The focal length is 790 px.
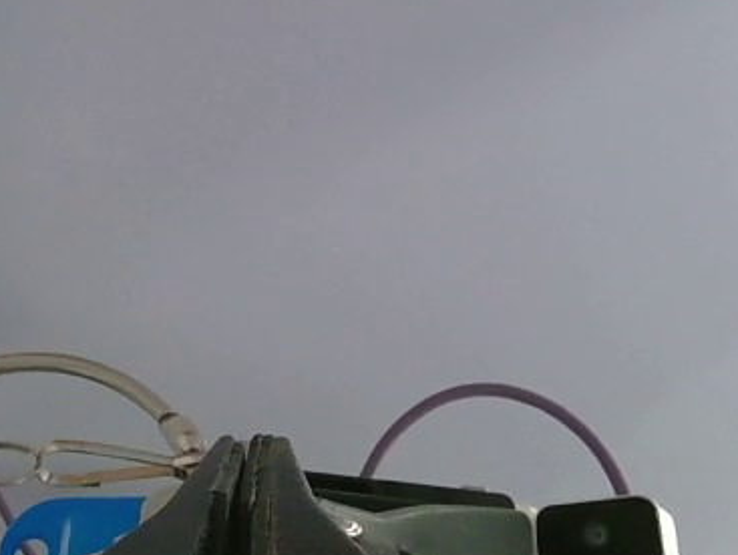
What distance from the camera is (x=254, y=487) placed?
109 millimetres

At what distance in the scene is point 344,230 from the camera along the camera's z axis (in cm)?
69.8

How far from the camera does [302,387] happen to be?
753 millimetres

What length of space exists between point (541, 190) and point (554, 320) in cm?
12.8

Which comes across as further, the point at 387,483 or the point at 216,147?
the point at 216,147

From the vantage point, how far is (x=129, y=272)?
0.69m

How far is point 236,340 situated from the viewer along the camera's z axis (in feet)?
2.38

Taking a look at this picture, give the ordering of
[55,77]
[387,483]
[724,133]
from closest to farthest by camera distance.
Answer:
[387,483] → [55,77] → [724,133]

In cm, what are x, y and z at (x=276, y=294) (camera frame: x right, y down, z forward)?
(-8.5, 1.6, 71.3)

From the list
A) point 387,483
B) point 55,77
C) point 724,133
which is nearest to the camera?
point 387,483

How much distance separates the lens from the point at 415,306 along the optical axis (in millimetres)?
734

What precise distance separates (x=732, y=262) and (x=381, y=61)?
373 millimetres

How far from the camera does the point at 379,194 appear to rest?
2.260ft

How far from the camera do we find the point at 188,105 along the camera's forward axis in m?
0.64

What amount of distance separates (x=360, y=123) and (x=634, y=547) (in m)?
0.47

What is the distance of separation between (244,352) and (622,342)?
1.179ft

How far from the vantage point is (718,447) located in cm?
83.8

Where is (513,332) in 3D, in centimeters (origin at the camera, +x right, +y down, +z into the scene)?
(13.4, 5.3, 75.6)

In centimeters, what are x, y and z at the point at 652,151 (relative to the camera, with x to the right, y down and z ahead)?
(23.7, -10.4, 70.4)

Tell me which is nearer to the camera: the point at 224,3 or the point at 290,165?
the point at 224,3

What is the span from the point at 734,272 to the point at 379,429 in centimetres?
35.9

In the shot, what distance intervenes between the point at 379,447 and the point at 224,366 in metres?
0.18

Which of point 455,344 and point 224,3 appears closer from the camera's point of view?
point 224,3
